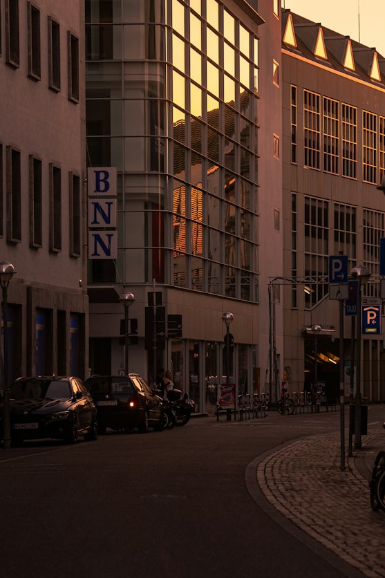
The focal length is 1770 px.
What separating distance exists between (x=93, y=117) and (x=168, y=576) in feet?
191

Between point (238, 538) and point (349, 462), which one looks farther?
point (349, 462)

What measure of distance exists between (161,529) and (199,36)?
202ft

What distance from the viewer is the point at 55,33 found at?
53.2 m

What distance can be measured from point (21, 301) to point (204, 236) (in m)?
28.4

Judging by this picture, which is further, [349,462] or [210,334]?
[210,334]

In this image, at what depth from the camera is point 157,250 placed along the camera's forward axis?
6929cm

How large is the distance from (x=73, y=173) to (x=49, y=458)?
80.5ft

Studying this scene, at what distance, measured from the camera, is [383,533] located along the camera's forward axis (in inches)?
662

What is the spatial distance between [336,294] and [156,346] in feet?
109

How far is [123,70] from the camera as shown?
6994 centimetres

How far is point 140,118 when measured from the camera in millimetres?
69536

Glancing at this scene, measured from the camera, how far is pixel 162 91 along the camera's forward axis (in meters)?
70.4

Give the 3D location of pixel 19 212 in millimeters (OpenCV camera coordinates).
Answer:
(-4741, -2089, 48586)

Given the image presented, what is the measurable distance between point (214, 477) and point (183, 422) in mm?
27335

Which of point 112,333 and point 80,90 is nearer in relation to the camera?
point 80,90

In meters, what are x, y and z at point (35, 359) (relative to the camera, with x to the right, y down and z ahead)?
(-4.40, 1.99, 50.03)

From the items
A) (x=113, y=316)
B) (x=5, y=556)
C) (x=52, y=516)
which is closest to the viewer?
(x=5, y=556)

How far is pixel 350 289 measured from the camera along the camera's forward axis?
1269 inches

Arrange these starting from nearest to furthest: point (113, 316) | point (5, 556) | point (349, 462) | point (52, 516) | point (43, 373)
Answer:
point (5, 556), point (52, 516), point (349, 462), point (43, 373), point (113, 316)

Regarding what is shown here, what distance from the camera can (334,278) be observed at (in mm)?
30083

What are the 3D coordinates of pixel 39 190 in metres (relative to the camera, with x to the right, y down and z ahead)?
(-4.41, -2.84, 51.12)

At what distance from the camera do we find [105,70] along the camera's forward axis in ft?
231
